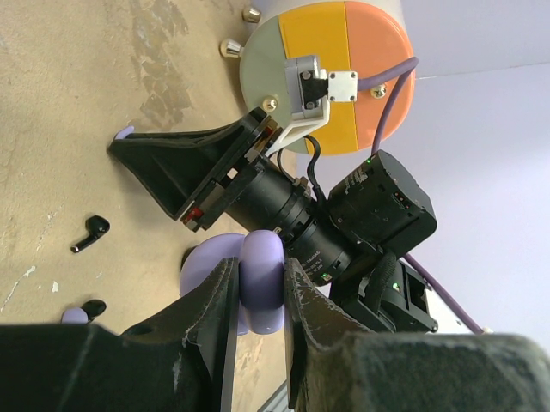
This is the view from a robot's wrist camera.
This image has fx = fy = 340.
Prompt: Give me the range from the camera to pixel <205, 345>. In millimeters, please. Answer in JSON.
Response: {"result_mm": 75}

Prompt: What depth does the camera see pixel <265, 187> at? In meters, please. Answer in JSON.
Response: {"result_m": 0.252}

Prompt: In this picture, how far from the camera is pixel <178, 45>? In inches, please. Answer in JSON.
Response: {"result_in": 14.4}

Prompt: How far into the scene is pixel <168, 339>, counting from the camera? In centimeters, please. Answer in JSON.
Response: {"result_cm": 6.2}

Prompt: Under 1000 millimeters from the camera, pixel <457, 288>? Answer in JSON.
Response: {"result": true}

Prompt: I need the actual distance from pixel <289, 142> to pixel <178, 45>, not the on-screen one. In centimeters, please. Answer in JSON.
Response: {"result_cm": 22.1}

